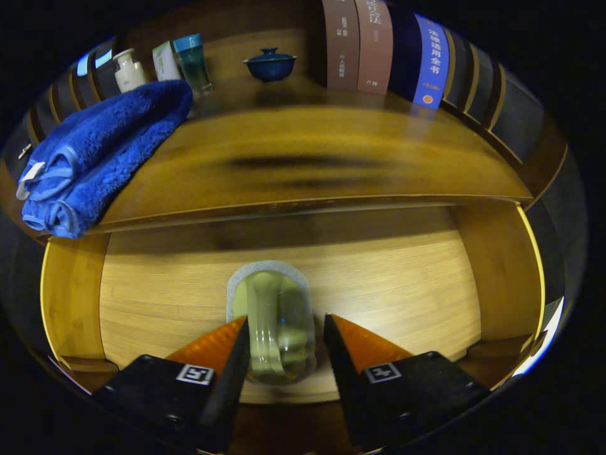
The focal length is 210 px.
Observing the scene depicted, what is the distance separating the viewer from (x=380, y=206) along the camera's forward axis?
0.319ft

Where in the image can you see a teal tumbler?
(194,60)

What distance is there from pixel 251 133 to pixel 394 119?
0.124 meters

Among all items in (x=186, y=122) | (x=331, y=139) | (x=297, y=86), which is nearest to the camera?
(x=331, y=139)

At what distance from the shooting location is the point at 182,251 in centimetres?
18.5

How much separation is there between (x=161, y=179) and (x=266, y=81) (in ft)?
0.761

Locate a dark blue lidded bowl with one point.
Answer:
(270, 64)

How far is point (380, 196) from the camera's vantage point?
0.092 metres

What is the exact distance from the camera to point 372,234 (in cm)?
19.8

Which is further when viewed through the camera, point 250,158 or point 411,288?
point 411,288

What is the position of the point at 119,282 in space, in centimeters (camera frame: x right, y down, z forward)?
(-21.4, 7.1, 16.1)

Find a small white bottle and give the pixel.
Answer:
(128, 71)

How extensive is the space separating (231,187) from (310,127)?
0.079m

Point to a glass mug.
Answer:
(273, 322)

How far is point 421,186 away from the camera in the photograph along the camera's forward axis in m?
0.097

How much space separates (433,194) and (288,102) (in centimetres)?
15.5

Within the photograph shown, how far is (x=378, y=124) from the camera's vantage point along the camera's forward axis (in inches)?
5.38

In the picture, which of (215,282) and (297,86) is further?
(297,86)

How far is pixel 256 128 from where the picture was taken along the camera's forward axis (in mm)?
130

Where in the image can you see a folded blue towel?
(103,151)

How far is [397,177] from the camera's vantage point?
101 millimetres

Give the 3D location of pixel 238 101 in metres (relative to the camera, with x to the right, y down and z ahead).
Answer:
(-0.064, -0.152, 0.170)

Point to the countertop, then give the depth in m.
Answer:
[311, 158], 0.108 m
